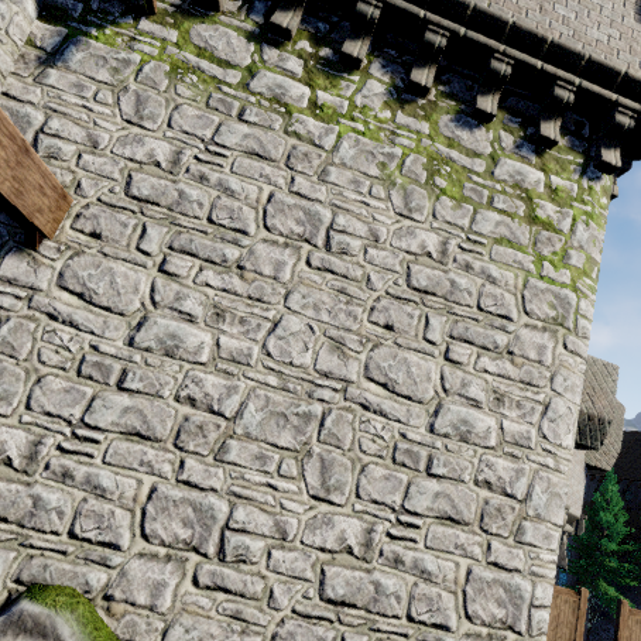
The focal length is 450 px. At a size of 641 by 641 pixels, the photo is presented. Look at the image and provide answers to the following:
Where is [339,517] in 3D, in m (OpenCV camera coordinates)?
(0.22, 2.12, 4.86)

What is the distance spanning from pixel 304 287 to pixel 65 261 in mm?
2619

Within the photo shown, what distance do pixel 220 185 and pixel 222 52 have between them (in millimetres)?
1925

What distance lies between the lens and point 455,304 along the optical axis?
5.64m

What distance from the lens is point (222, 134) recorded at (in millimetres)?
5745

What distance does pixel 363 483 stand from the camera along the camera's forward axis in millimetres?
4978

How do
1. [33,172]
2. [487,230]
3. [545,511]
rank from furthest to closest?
[487,230] → [545,511] → [33,172]

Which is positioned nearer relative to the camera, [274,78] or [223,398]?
[223,398]

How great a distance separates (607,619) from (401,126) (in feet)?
145

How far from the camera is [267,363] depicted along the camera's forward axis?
5.15 metres

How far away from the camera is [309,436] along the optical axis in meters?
5.02

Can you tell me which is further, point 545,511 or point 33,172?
point 545,511

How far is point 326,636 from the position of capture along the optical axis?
15.0 ft

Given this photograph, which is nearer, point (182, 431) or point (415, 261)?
point (182, 431)

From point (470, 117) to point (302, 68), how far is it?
8.05 ft

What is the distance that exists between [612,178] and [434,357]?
425 cm

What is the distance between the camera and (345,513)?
488 centimetres

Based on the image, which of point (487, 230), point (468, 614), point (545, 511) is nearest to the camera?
point (468, 614)

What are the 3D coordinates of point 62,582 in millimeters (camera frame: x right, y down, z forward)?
(-2414, 2470, 4405)

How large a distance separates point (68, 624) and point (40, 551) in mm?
786

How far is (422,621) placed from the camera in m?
4.72

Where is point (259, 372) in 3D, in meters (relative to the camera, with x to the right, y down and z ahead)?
(-0.67, 0.58, 5.11)

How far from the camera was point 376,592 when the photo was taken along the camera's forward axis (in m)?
4.73
